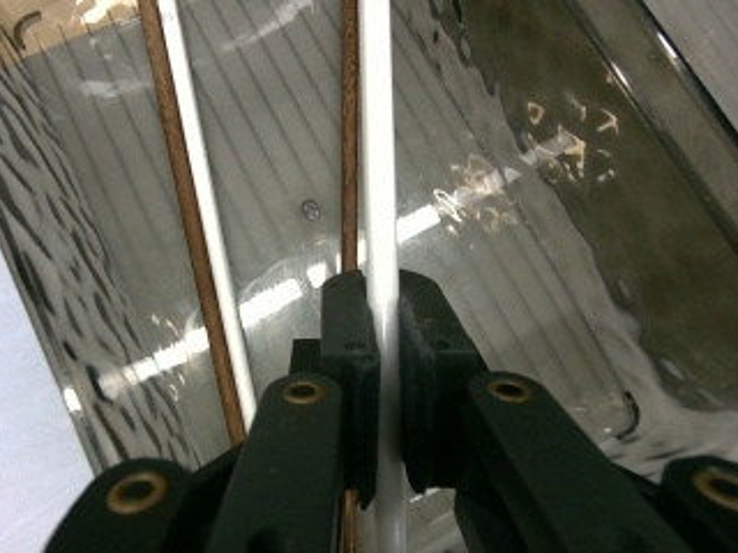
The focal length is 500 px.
What's the distance from my viewpoint to the bin near (586, 231)? Use metres. It's roughly 0.17m from the lens.
What's the z-distance of the point at (600, 118) from the camera? Use metres. Looks like 0.15m.
depth from camera for the brown chopstick near (181, 194)
Use metres. Around 0.18m.
the camera and the point at (102, 261) more than 0.12m apart? True or false? True
Depth reading at the point at (270, 362)? Use metres. 0.18m.
i need the depth for the point at (123, 427)
Use metres. About 0.10m.
What depth would a depth sensor at the camera report for the point at (192, 425)? Use metres. Estimated at 0.17m.
In this image, is the point at (61, 489) over 0.08m away from the camera? True or false? True
